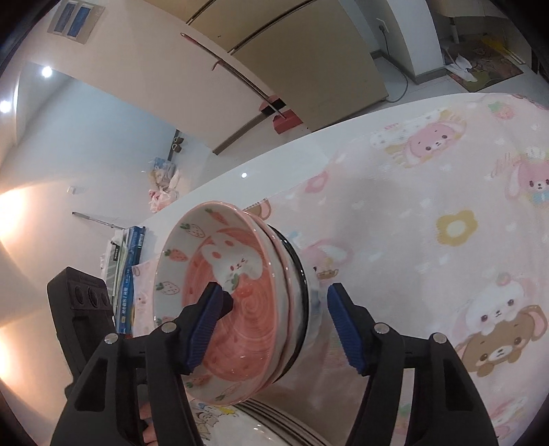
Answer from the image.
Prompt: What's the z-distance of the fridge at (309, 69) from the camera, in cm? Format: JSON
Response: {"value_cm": 73.6}

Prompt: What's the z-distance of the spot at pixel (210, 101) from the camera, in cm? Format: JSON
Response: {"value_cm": 128.0}

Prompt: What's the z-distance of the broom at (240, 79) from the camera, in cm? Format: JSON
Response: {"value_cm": 96.3}

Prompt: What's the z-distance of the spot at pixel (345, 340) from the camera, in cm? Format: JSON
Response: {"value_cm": 7.8}

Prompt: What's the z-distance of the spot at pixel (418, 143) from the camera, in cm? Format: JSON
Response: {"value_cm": 13.4}

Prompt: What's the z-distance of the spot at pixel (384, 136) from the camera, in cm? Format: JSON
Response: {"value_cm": 15.4}

